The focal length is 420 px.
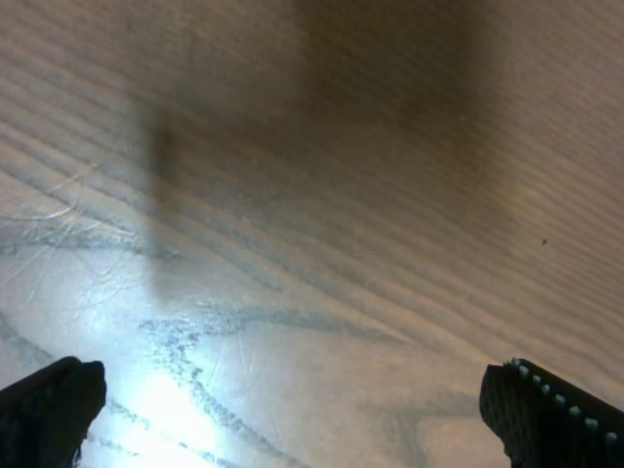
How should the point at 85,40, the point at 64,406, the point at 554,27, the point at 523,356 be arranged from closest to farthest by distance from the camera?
the point at 64,406
the point at 85,40
the point at 554,27
the point at 523,356

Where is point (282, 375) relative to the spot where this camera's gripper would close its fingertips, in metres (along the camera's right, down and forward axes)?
(-0.008, 0.027, 0.087)

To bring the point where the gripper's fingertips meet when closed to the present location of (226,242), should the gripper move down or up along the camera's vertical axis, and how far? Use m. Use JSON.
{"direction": "up", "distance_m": 0.031}

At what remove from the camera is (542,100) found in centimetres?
18.6

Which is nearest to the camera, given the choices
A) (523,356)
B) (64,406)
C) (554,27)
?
(64,406)

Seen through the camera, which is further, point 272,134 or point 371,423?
point 371,423

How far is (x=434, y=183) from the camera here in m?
0.182

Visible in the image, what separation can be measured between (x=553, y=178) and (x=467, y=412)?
11.7cm

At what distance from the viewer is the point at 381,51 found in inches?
6.59

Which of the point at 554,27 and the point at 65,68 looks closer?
the point at 65,68

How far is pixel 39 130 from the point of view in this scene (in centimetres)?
14.6

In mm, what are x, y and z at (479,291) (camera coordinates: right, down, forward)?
(76, 26, 195)

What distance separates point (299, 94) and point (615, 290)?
7.11 inches

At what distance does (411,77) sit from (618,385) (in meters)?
0.191

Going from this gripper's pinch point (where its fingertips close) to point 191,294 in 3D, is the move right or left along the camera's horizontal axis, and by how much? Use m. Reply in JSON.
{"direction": "left", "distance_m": 0.044}

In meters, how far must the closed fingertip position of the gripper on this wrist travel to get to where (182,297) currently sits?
0.087

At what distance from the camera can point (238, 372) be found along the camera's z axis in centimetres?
17.7

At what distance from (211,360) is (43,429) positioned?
98mm

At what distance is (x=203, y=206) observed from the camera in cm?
16.3

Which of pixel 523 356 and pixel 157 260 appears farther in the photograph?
pixel 523 356

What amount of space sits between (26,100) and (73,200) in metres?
0.038

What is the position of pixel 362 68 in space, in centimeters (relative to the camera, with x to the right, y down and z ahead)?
(1.9, -6.5, 16.7)

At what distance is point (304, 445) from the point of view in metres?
0.190

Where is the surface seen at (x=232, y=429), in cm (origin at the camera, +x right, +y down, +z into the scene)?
(-3.5, 8.5, 18.1)

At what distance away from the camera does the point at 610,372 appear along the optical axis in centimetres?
22.0

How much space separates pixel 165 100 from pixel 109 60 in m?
0.023

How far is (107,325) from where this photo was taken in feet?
0.534
